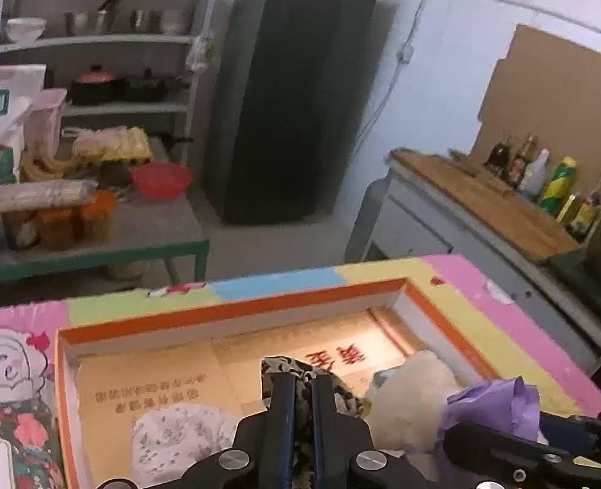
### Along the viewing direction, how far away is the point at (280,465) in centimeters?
approx. 7.5 centimeters

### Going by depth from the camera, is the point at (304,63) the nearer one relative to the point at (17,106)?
no

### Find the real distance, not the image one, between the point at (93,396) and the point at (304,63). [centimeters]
approx. 177.3 centimeters

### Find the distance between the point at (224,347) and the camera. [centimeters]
approx. 26.6 centimeters

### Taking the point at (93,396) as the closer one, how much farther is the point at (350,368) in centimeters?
approx. 7.3 centimeters

